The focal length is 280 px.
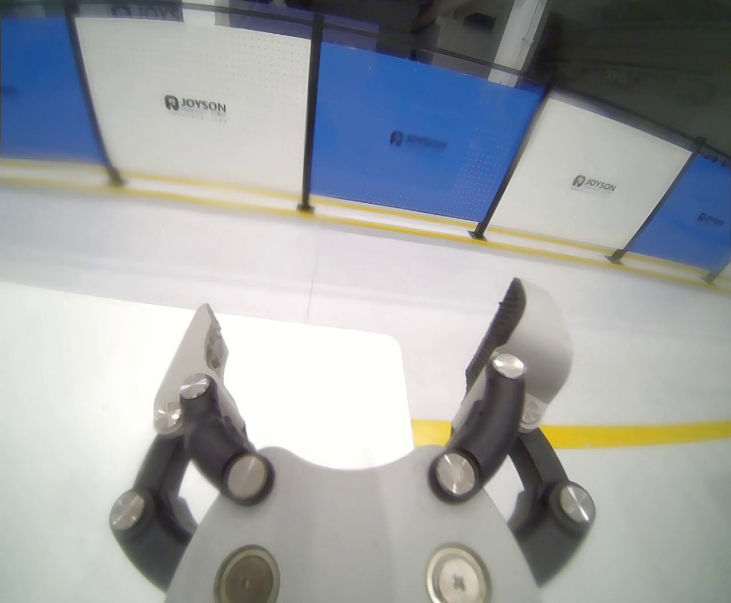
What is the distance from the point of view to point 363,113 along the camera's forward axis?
5.734 feet

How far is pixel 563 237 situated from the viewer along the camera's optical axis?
2397 millimetres

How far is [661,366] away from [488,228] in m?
1.46

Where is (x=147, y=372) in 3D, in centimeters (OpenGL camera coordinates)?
(-29.9, -11.5, -37.0)

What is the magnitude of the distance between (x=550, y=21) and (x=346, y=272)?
200.9cm

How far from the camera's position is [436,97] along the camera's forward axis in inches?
66.77

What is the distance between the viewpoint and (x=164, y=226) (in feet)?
5.42

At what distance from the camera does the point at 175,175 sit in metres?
1.97

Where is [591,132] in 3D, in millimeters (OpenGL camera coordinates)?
(1618, 1112, -1823)

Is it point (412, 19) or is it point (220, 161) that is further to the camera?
point (220, 161)

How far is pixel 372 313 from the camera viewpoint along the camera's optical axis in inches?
55.89

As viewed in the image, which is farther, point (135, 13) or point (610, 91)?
point (610, 91)

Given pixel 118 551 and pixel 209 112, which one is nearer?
pixel 118 551

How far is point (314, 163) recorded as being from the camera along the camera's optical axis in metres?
1.94

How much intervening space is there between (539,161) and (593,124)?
40.1 centimetres

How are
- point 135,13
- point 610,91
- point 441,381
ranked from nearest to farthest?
point 441,381 → point 135,13 → point 610,91

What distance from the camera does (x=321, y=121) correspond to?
1.77 m

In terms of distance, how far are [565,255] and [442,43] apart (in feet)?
6.08

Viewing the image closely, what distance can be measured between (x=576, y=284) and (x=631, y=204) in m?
1.01

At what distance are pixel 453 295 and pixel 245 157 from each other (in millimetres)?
1692

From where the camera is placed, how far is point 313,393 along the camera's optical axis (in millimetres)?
392

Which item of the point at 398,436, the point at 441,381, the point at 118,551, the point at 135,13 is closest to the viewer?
the point at 118,551

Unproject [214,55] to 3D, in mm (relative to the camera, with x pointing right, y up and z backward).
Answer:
(-859, 1363, -1508)
